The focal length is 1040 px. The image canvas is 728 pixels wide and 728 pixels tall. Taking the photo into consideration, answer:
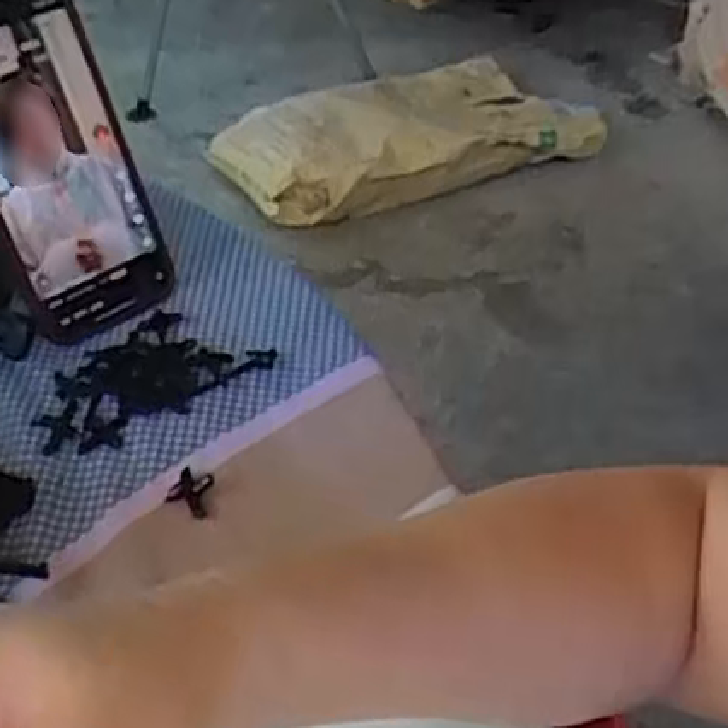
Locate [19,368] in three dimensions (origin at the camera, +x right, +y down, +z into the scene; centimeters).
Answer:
(-16.5, 0.2, 49.0)

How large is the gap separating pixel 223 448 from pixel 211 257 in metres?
0.146

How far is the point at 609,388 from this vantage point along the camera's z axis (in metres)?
1.741

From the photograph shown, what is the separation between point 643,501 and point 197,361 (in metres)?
0.223

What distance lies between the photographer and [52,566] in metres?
0.382

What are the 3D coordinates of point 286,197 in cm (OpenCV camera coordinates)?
(-15.5, -33.0, 206.2)

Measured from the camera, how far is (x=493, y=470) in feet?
5.353

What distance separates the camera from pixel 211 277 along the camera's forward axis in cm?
53.9

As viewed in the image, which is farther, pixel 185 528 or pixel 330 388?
pixel 330 388

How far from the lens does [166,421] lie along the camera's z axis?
45.1cm

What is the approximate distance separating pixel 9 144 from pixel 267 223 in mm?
1661

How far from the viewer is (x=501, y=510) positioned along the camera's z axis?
32.1 centimetres

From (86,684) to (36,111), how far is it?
350 mm

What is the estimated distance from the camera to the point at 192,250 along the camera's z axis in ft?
1.809

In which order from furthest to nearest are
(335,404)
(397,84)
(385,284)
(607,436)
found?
(397,84) → (385,284) → (607,436) → (335,404)

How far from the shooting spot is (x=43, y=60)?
48.5cm

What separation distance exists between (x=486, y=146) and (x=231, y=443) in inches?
74.57

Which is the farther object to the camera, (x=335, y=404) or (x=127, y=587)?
(x=335, y=404)

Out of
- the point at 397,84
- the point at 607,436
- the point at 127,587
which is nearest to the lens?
the point at 127,587

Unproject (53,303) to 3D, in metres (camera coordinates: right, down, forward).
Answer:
(-0.151, -0.030, 0.500)

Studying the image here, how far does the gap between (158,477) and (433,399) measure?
1.230 metres

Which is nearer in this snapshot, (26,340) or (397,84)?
(26,340)

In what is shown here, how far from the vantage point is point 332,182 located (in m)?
2.056
